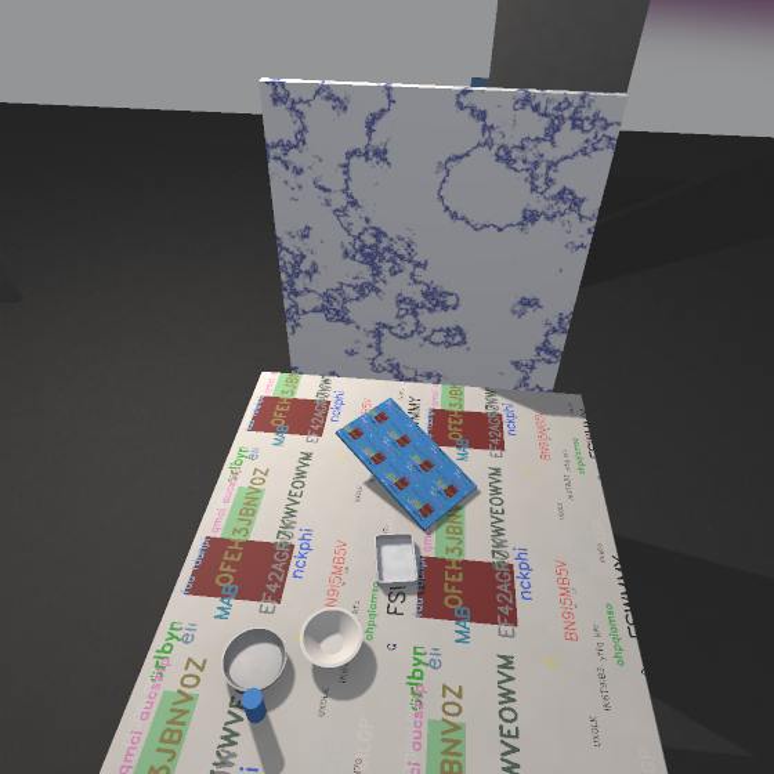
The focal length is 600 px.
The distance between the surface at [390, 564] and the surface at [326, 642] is 0.154 m.
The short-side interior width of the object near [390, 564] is 0.058 m.
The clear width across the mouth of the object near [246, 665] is 0.082 m.
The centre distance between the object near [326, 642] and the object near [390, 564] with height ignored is 0.161 m.
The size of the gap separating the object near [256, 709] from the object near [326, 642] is 0.072 m.
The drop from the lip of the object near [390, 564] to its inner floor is 0.011 m.
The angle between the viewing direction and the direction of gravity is 49 deg.
